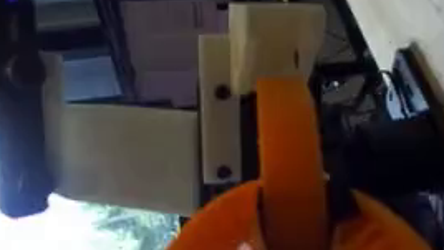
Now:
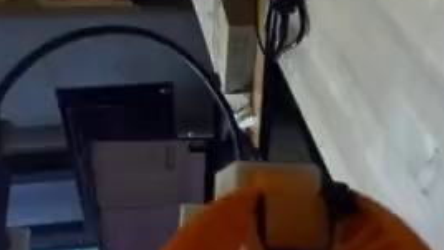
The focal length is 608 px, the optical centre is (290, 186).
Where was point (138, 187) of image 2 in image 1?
[170, 47]
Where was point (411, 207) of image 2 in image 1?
[425, 26]
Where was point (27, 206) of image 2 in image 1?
[66, 83]
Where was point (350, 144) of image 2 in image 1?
out of view
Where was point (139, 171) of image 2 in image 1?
[170, 30]
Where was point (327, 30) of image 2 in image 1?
out of view
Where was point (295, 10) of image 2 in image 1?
out of view
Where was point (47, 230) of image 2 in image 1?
hidden
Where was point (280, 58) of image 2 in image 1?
out of view
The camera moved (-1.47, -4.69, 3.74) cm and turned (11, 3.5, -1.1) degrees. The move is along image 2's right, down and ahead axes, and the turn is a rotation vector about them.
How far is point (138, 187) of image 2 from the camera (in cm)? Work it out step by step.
In image 1: (170, 47)
Lens distortion: small
Corrected for the turn = (170, 47) rotated by (-11, -3.5, 1.1) degrees = (136, 162)
Shift in y = 162 - 187 = -25 px
Pixels from centre = 162 - 186 = -24 px
Depth = (focal length × move down - pixels from centre × move ahead) / shift = (608 × (-4.69) - (-24) × 3.74) / (-25) = (-2851.52 - (-89.76)) / (-25) = -2761.76 / (-25) = 110.5 cm
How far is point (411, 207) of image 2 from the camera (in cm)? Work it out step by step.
In image 1: (425, 26)
Lens distortion: small
Corrected for the turn = (425, 26) rotated by (-11, -3.5, 1.1) degrees = (385, 149)
Shift in y = 149 - 207 = -58 px
Pixels from centre = 149 - 186 = -37 px
Depth = (focal length × move down - pixels from centre × move ahead) / shift = (608 × (-4.69) - (-37) × 3.74) / (-58) = (-2851.52 - (-138.38)) / (-58) = -2713.14 / (-58) = 46.8 cm
